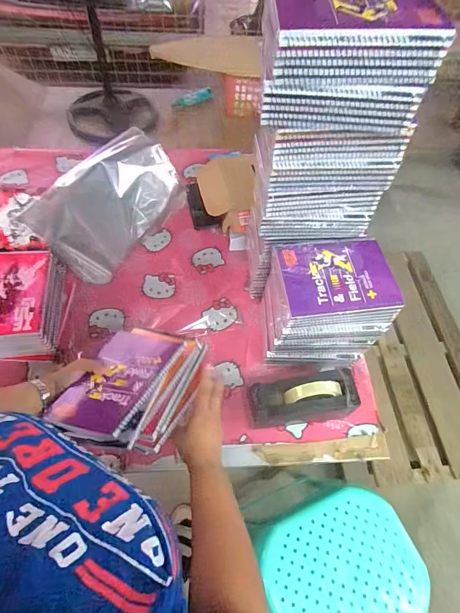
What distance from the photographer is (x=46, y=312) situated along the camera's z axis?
2.488 feet

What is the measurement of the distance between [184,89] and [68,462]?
1888 mm

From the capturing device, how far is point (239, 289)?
0.898 m

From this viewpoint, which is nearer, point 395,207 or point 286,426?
point 286,426

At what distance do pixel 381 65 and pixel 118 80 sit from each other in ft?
5.803

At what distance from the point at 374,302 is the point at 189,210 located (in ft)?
1.894

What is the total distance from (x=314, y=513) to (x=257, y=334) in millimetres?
400

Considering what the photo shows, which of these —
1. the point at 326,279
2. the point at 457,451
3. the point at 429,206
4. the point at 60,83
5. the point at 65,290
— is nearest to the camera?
the point at 326,279

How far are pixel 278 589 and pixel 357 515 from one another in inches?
8.60

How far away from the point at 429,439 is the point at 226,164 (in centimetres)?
119.6

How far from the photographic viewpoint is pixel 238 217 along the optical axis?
0.932 m

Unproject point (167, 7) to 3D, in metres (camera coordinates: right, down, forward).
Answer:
(-0.363, -1.742, 2.152)

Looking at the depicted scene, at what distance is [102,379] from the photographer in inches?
24.12

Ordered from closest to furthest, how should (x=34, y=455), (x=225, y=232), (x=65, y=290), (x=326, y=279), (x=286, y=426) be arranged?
(x=34, y=455) → (x=326, y=279) → (x=286, y=426) → (x=65, y=290) → (x=225, y=232)

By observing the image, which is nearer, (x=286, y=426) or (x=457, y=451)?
(x=286, y=426)

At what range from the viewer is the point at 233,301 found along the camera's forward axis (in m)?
0.882

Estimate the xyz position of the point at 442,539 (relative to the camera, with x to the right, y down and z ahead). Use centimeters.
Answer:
(67.8, 74.4, 117.8)

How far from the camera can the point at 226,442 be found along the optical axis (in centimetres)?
72.1

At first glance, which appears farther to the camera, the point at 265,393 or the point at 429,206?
the point at 429,206

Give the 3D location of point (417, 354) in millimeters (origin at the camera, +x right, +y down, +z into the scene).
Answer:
(764, 196, 1501)

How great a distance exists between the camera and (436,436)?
135.9cm

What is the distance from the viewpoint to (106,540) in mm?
260

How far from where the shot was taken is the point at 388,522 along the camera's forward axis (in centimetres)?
78.5
